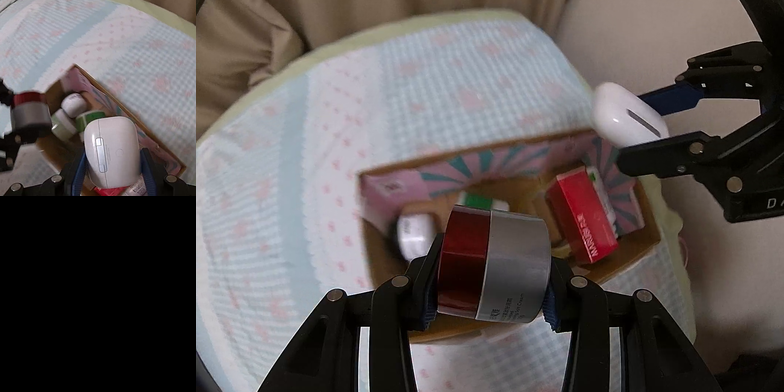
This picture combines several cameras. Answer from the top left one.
sensor-to-white earbud case located at (112, 152) distance ... 9.1 centimetres
measured distance the white earbud case located at (112, 152) to the box located at (158, 145) ... 15.6 centimetres
the box located at (158, 145) depth from viewpoint ... 21.0 centimetres
spatial distance the surface at (151, 94) to the surface at (165, 118) ... 7.1 centimetres
distance camera to the surface at (61, 73) ... 41.3 centimetres
